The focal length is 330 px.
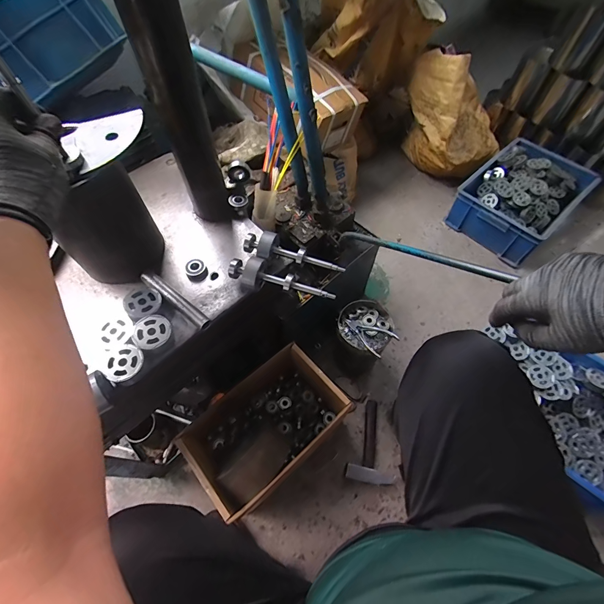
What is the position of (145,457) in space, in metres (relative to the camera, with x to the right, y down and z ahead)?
(-0.376, 0.374, 0.790)

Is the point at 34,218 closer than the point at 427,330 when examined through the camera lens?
Yes

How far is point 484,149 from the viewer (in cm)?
122.2

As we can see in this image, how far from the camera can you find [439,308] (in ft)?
3.345

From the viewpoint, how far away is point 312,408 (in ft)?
2.618

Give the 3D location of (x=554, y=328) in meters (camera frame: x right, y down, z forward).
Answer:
(0.233, 0.024, 0.303)

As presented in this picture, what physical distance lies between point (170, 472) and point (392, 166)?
4.178 feet

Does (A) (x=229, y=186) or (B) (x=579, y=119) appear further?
(B) (x=579, y=119)

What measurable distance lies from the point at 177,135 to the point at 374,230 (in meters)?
0.859

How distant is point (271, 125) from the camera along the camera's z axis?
24.37 inches

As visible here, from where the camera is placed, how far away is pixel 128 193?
0.473m

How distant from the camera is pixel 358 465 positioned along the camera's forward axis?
0.775 m

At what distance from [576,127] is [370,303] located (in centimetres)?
119.7

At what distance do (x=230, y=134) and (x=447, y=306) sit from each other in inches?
31.60

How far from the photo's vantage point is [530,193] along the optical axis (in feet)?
3.430

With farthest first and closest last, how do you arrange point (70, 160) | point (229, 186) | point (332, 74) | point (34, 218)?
1. point (332, 74)
2. point (229, 186)
3. point (70, 160)
4. point (34, 218)

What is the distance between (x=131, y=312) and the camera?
0.479 metres

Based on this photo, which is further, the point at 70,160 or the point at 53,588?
the point at 70,160

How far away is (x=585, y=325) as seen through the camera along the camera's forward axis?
28.4cm

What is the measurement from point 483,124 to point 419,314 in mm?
798

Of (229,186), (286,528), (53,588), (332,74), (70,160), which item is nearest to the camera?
(53,588)

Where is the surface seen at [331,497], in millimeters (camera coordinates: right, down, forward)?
(69, 455, 767)

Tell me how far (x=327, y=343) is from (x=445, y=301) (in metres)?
0.404
